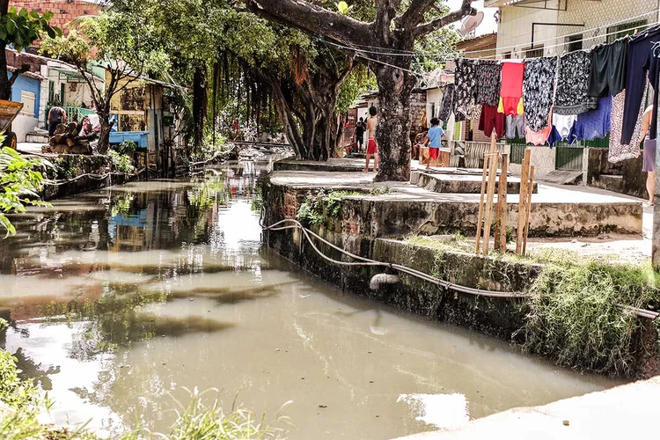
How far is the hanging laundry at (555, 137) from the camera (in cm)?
1110.2
